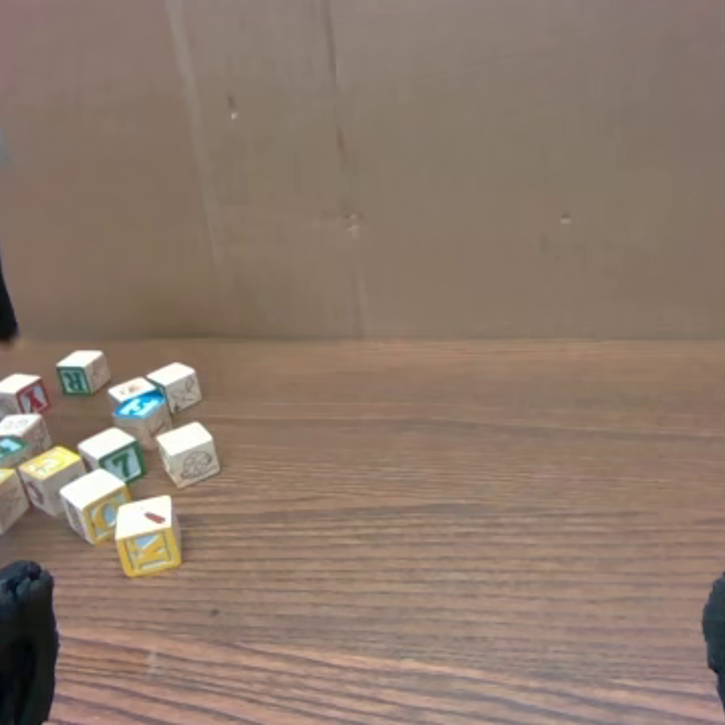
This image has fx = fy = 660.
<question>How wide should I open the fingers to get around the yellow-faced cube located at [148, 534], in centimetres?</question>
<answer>3.2 cm.</answer>
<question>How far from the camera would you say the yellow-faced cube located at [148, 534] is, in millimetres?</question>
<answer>363 mm.</answer>
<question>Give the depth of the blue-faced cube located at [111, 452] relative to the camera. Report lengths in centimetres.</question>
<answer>43.9 cm.</answer>
